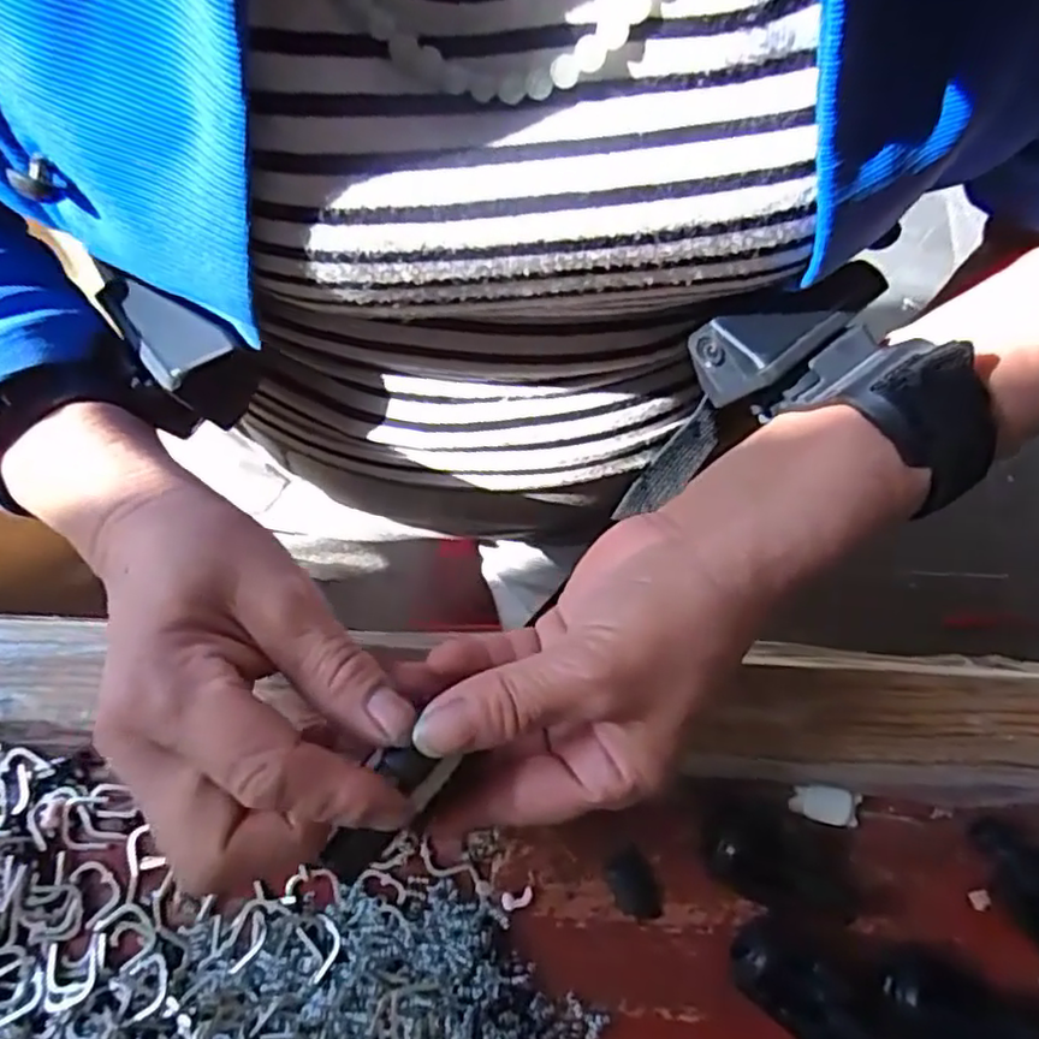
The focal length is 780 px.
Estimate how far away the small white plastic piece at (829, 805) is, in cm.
28.4
